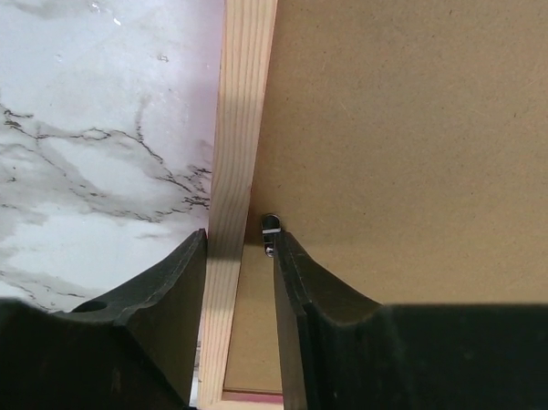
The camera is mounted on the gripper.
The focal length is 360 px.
* **closer object to fingertips the brown board at <403, 158> vs the small metal clip at <269, 222>:** The small metal clip
